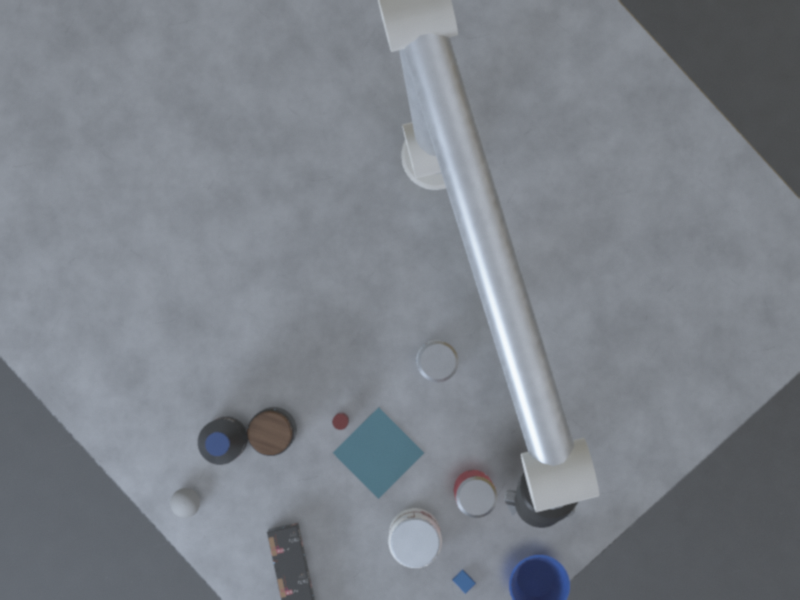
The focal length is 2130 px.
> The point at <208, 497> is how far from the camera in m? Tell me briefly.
The point at <208, 497> sits 2.85 m from the camera.
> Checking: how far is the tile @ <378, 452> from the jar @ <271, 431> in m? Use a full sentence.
distance from the tile @ <378, 452> to the jar @ <271, 431> is roughly 0.17 m
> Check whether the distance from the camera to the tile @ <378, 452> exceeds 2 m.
Yes.
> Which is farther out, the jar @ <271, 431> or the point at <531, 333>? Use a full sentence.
Of the jar @ <271, 431> and the point at <531, 333>, the camera is farther from the jar @ <271, 431>.
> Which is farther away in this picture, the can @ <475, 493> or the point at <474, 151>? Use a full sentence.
Between the point at <474, 151> and the can @ <475, 493>, the one that lies farther from the camera is the can @ <475, 493>.
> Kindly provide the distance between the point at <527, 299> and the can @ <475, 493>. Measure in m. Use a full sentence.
As the crow flies, the point at <527, 299> to the can @ <475, 493> is 0.42 m.
